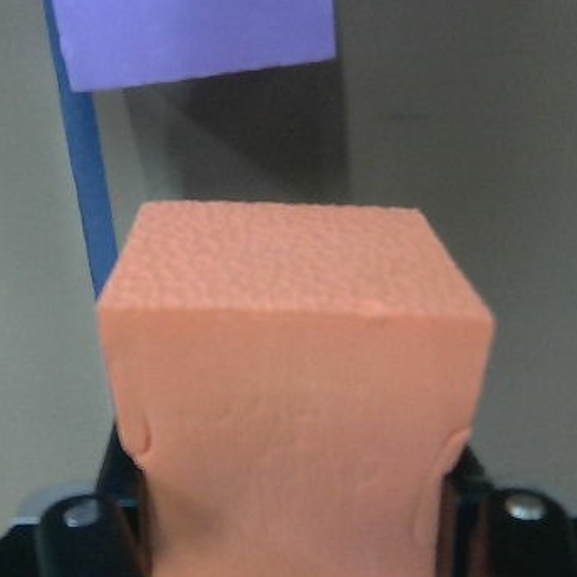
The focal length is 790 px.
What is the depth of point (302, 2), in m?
0.157
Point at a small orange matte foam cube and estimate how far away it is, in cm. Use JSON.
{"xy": [297, 349], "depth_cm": 11.9}
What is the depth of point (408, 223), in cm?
14.9
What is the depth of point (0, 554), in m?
0.108
